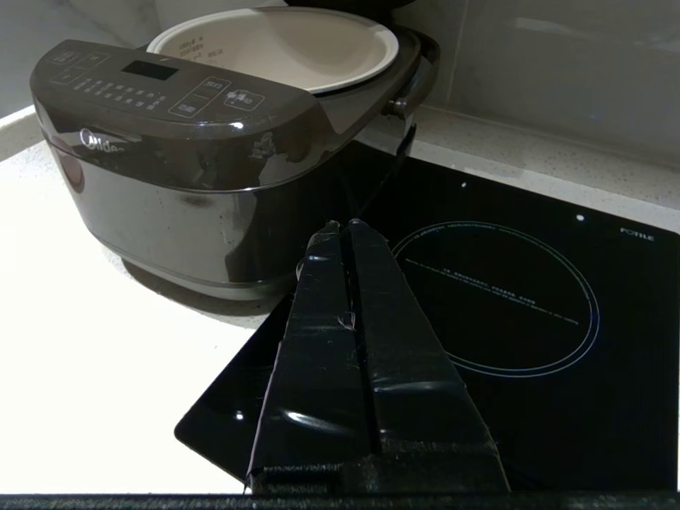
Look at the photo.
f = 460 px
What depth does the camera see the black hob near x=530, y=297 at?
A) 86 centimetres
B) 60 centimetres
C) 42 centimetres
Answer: C
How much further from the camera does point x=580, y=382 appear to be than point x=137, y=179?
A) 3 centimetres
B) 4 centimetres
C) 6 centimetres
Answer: C
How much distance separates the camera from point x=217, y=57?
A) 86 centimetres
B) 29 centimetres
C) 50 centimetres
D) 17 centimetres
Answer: C
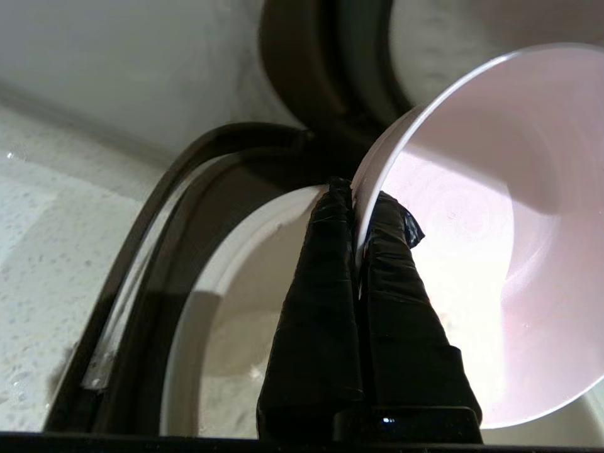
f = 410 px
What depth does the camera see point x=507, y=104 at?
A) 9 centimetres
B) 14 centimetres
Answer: B
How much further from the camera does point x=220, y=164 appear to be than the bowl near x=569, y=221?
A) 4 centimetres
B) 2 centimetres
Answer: A
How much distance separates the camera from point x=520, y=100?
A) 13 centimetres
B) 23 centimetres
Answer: A
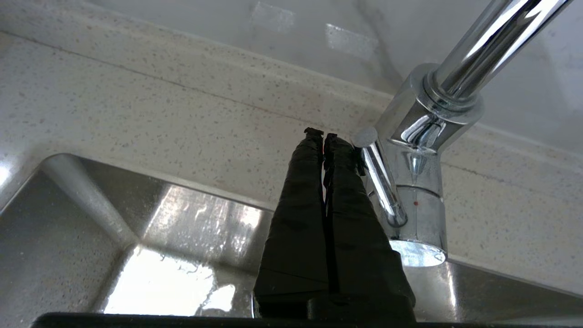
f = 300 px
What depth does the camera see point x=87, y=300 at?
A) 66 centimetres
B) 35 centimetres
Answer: B
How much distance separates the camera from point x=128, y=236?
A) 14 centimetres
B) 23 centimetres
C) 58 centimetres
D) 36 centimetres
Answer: D
